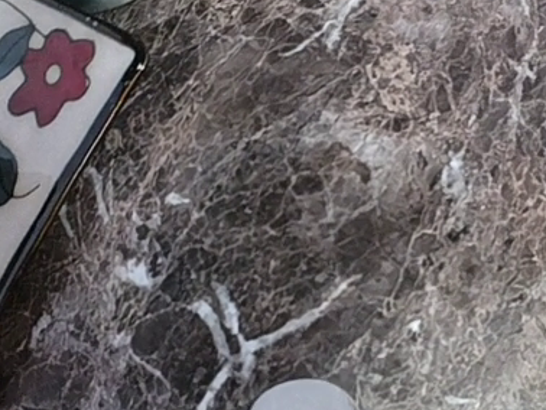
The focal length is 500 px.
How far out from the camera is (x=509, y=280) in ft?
0.532

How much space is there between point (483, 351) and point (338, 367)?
5.1cm

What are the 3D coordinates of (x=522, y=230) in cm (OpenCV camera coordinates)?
(9.1, 1.0, 16.5)

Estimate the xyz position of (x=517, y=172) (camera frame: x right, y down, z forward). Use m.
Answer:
(0.092, -0.012, 0.170)

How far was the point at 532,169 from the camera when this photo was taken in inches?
6.68

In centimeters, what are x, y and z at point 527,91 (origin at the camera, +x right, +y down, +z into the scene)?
(10.2, -4.5, 17.6)

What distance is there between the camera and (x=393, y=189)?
0.173m

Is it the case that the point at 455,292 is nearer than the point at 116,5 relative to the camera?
Yes

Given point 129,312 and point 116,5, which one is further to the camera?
point 116,5

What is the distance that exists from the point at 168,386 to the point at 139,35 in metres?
0.140

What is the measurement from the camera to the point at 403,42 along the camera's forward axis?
185 mm

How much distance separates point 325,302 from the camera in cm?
16.7

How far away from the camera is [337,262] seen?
169 millimetres

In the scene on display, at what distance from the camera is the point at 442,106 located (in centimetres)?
17.8

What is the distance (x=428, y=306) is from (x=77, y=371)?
0.129m

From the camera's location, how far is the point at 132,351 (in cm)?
16.9

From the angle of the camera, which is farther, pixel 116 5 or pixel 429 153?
pixel 116 5

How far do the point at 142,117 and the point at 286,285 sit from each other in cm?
8.5

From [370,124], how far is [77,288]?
12.5 cm

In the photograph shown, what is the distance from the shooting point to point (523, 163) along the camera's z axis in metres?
0.171

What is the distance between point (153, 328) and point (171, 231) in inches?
1.39
